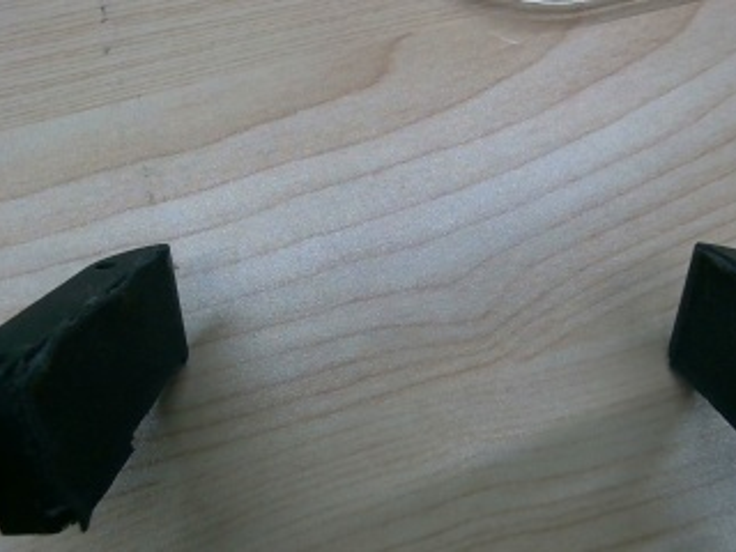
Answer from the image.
How far is the point at 49,118 from where the picture was taken?
4.7 inches from the camera.
Tell me if the point at 116,281 is beyond 1 inch from the camera. Return a boolean.
True
Is the point at 629,523 more than 6.7 inches from where the picture was taken? Return a boolean.
False
camera to the point at 405,143 distance pls
Depth: 4.5 inches.
I want to know how far the point at 60,83 is from the camera.
About 4.9 inches.
What's the camera depth reading for the point at 716,95?
Roughly 4.7 inches.
How far back from the lens is the point at 327,93?
About 4.8 inches from the camera.
How far is the point at 327,93 to the point at 60,83?
Roughly 2.6 inches in a straight line.
